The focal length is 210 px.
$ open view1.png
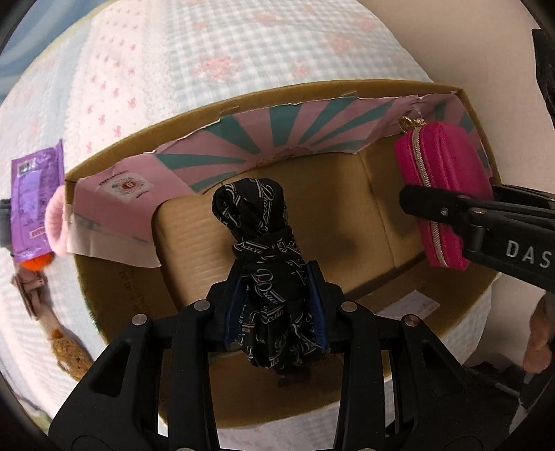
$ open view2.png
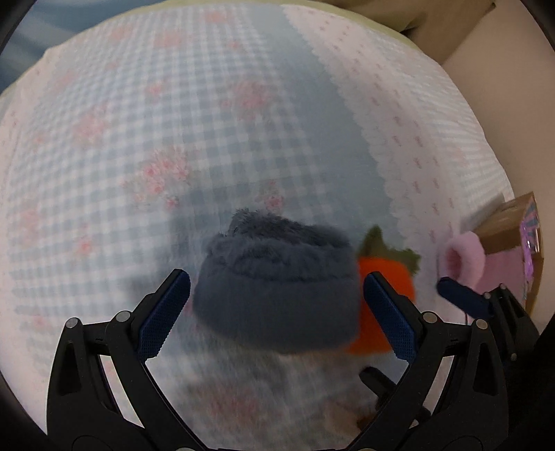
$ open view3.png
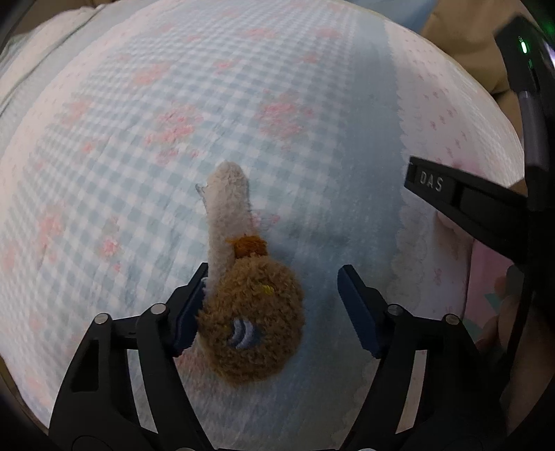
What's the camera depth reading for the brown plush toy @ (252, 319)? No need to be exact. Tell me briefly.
Somewhere near 0.09 m.
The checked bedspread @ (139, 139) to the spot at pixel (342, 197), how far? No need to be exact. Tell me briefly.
About 0.19 m, straight-line.
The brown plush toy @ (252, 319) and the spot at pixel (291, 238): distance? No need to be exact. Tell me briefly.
Roughly 0.06 m.
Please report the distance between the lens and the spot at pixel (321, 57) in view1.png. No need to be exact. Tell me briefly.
Roughly 0.22 m from the viewpoint.
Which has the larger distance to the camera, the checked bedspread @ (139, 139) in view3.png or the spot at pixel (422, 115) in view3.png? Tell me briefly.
The spot at pixel (422, 115) in view3.png lies farther out.
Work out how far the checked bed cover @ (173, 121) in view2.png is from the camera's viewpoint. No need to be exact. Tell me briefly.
Estimated at 0.18 m.
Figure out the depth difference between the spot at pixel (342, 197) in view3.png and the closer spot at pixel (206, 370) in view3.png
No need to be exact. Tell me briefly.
I'd say 0.05 m.
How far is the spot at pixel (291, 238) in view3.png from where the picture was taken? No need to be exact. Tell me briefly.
Depth: 0.14 m.
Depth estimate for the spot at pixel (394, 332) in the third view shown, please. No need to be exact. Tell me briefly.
I'd say 0.06 m.
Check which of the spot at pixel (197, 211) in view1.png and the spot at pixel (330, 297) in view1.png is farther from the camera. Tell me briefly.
That would be the spot at pixel (197, 211) in view1.png.
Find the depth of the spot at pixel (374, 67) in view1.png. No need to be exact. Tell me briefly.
It's about 0.23 m away.
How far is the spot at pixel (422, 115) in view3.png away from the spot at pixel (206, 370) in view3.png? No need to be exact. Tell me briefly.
approx 0.37 m
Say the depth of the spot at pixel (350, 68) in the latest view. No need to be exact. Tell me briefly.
Around 0.24 m.
